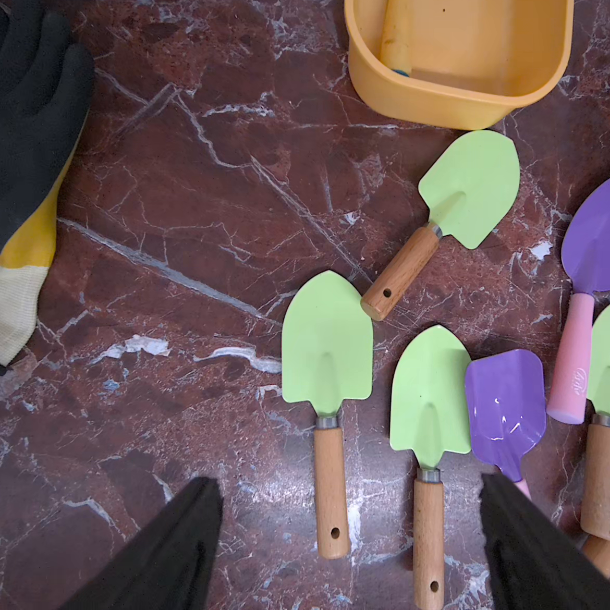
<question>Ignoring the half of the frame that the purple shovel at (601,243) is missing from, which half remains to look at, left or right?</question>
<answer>right</answer>
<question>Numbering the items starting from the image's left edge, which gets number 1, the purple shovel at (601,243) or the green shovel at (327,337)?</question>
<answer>the green shovel</answer>
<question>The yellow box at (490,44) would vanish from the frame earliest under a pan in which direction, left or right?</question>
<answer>left</answer>
